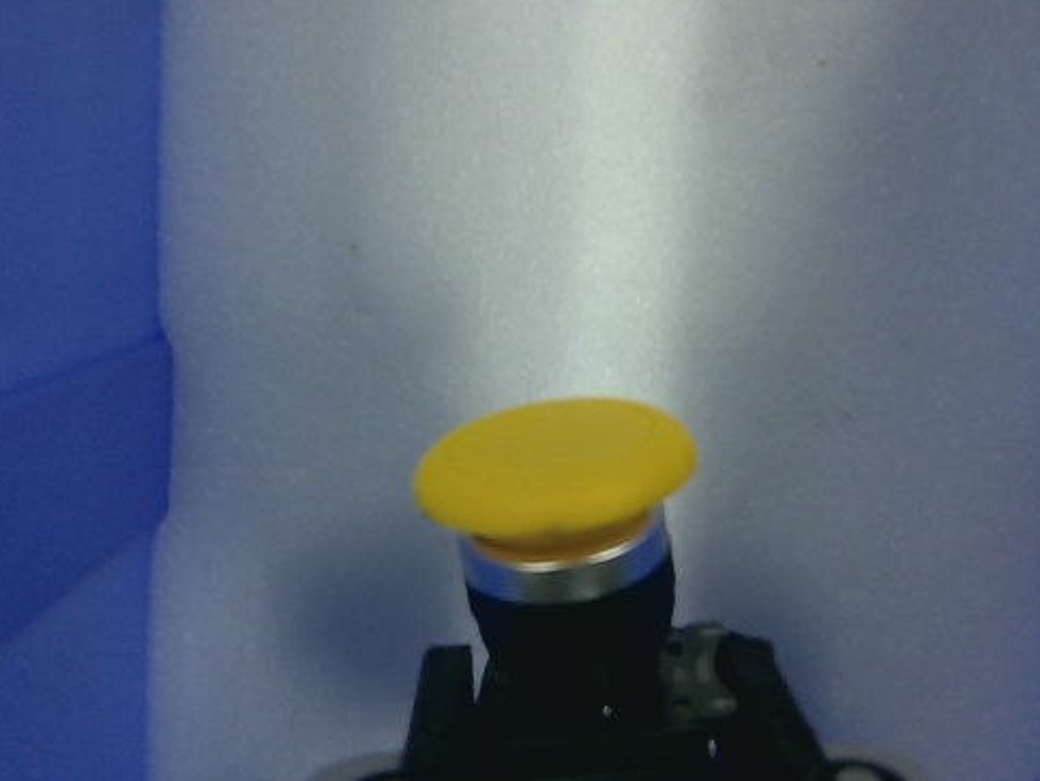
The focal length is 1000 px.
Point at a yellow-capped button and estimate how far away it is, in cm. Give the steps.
Position in the image: (556, 475)
Opposite edges: (420, 506), (694, 442)
Size in the image = √((694 - 420)² + (506 - 442)²) = 281 px
Real size ≈ 4.3 cm
Depth = focal length · real size / size in the image = 1000 · 4.3 / 281 = 15.3 cm
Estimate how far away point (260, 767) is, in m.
0.19
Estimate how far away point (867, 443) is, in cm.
19.3
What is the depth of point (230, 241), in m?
0.18
